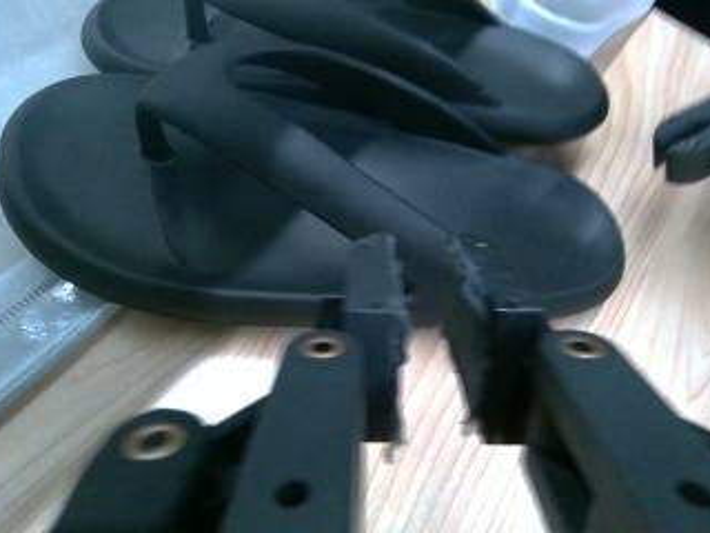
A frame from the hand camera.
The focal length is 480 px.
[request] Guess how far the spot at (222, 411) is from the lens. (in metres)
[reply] 0.19 metres
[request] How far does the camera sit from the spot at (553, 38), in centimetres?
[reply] 31 centimetres
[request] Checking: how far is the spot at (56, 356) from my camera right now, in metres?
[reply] 0.19 metres
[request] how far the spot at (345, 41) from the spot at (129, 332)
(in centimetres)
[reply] 16 centimetres
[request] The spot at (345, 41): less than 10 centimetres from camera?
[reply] No
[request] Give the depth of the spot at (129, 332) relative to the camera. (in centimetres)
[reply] 20 centimetres
